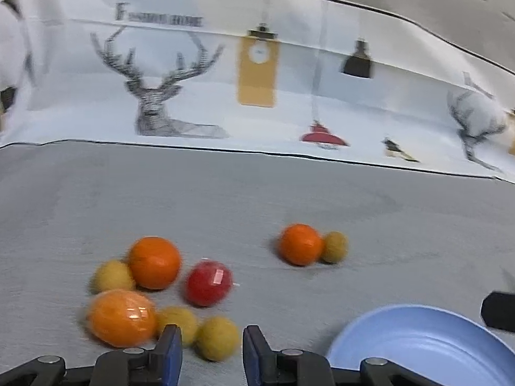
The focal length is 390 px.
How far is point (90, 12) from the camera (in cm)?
45.4
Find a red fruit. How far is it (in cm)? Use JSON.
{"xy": [206, 284], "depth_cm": 26.1}
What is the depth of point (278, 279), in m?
0.30
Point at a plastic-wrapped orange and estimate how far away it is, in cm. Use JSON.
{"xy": [120, 317], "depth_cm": 21.3}
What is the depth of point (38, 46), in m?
0.45
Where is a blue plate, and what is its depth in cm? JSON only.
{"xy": [441, 345], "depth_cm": 25.2}
